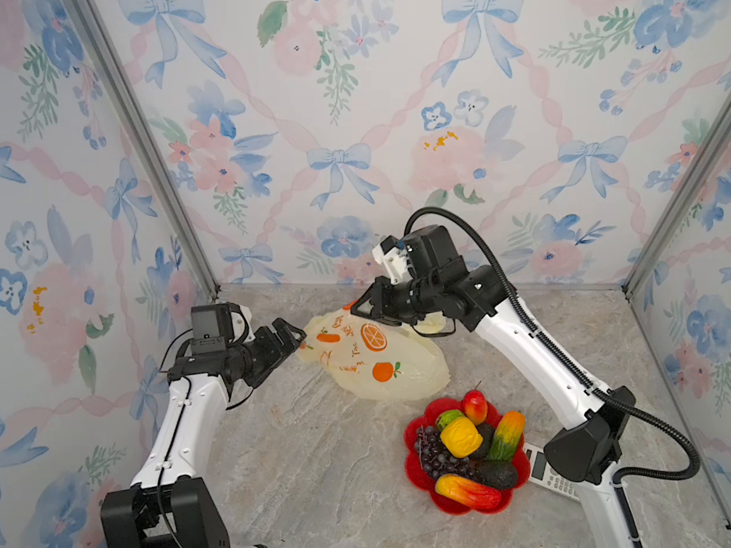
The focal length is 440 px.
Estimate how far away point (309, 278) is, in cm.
126.0
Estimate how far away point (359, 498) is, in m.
0.87
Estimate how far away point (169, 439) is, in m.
0.49
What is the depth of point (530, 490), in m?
0.88
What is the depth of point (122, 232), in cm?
88.6
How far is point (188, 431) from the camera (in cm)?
50.1
